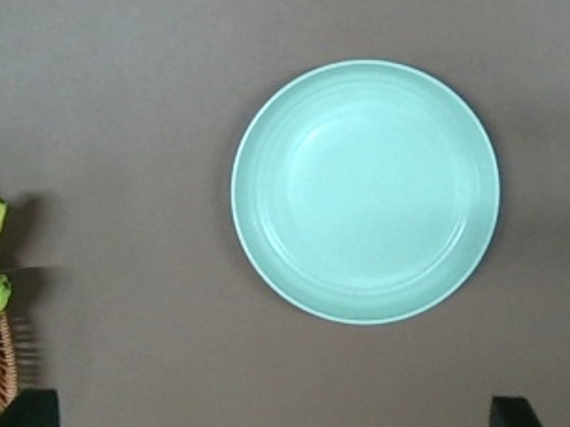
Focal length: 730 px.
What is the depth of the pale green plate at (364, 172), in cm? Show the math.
Physical size ≈ 19.8 cm
Opposite edges: (232, 191), (499, 191)
Apparent size = 499 - 232 = 267 px
Distance from the camera = focal length * physical size / apparent size = 730 * 19.8 / 267 = 54.1 cm
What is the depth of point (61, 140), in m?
0.565
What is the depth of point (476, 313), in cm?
57.4
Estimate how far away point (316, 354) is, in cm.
58.1
